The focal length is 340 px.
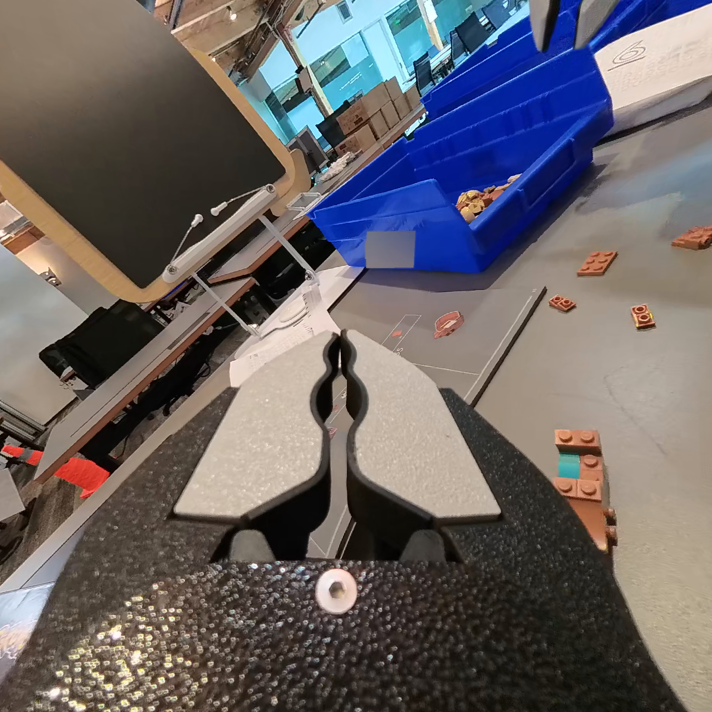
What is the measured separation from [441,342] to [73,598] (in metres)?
0.266

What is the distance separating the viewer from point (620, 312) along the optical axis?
21.6 cm

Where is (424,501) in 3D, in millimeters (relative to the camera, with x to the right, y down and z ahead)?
(13, 28, 65)

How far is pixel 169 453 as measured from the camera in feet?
0.237

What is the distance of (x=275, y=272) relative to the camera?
6.875ft

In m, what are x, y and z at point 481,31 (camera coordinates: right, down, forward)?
(1.393, -3.641, 3.946)

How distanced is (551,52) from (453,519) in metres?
0.664

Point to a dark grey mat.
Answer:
(440, 377)

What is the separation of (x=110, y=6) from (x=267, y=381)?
2.245ft

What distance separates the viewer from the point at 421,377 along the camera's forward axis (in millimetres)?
101

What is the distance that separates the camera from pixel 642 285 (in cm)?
22.2

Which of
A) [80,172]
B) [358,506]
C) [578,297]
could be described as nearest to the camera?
[358,506]

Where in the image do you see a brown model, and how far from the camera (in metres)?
(448, 324), 0.297 metres

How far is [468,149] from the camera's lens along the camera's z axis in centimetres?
47.0

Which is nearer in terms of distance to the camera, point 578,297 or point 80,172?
point 578,297

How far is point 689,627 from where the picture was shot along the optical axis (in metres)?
0.113

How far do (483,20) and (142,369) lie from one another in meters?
5.567

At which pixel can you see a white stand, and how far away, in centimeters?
(225, 233), 48.4 centimeters

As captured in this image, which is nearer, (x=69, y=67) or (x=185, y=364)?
(x=69, y=67)

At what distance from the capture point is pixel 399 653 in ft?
0.140

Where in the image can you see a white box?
(657,78)
